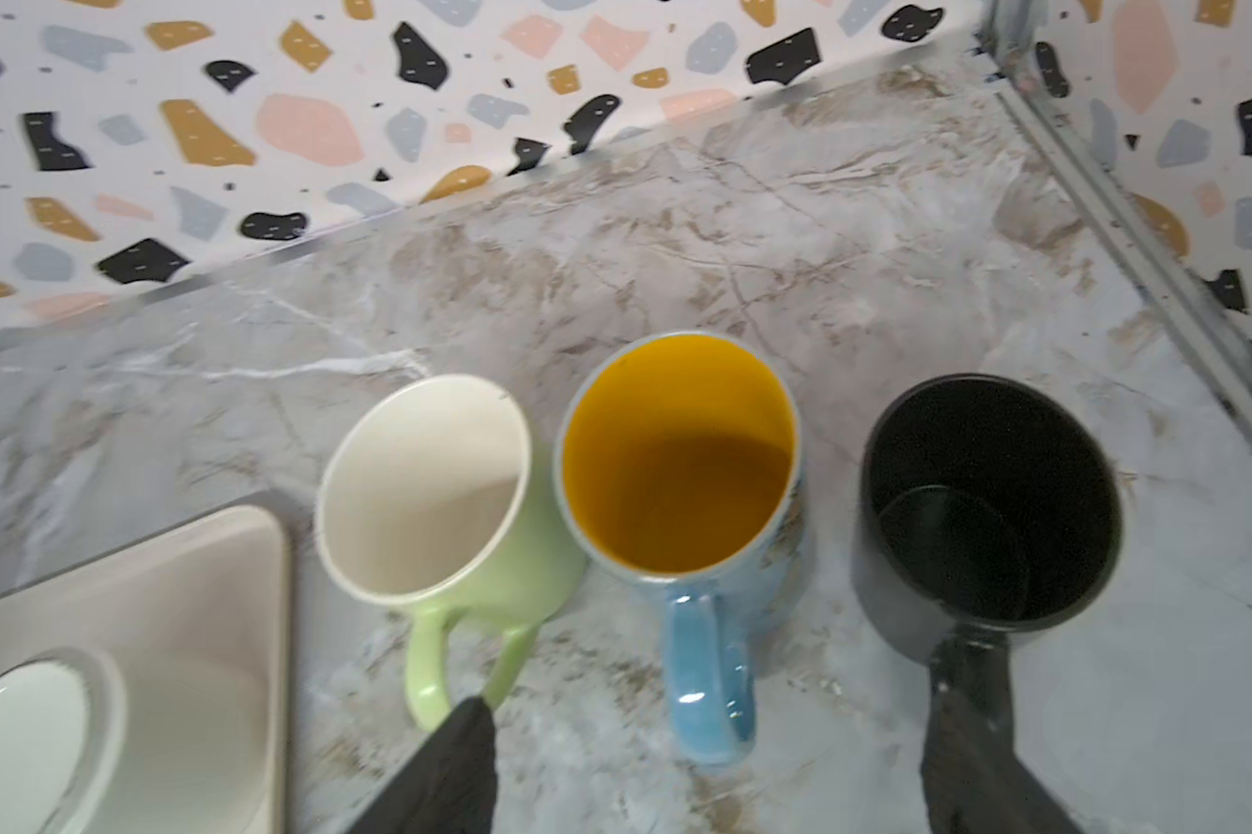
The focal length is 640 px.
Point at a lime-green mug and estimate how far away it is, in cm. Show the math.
Pixel: (410, 488)
Endpoints: (375, 407), (525, 660)
Size in the image = √((525 − 375)² + (660 − 407)²) = 294 px
Actual size ≈ 11.7 cm
Depth = focal length × actual size / size in the image = 640 × 11.7 / 294 = 25.5 cm
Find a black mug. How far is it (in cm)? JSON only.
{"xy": [989, 503], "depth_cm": 29.0}
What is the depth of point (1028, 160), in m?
0.396
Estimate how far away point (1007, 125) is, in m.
0.413
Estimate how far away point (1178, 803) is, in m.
0.238
